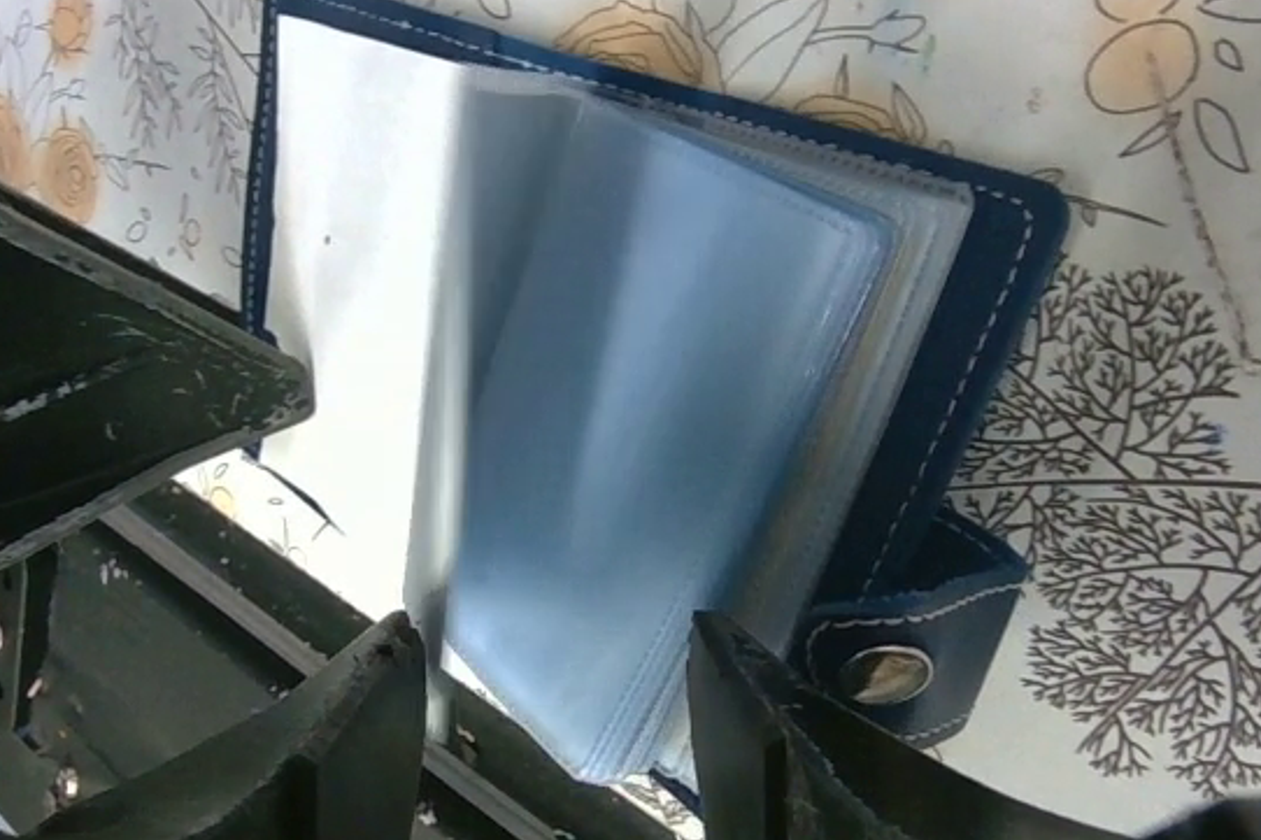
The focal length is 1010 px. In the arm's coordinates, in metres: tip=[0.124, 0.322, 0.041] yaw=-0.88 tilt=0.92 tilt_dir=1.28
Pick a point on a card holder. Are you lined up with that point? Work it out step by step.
Card holder: at (903, 615)
Going straight down, the gripper lands at: (587, 624)
Offset right in the picture ≈ 0.048 m
Offset up in the picture ≈ 0.008 m
Picture right, in the arm's axes = (cos(yaw), sin(yaw)) = (cos(-0.88), sin(-0.88)) = (0.637, -0.771)
Picture up, in the arm's axes = (-sin(yaw), cos(yaw)) = (0.771, 0.637)
Move = offset right · picture right + offset up · picture up = 0.048 · (0.637, -0.771) + 0.008 · (0.771, 0.637) = (0.037, -0.032) m
Target = tip + move = (0.124, 0.322) + (0.037, -0.032) = (0.161, 0.290) m
Length of the move = √(0.037² + (-0.032)²) = 0.049 m
Lined up (within 0.02 m)? 0.049 ≥ 0.02, so no
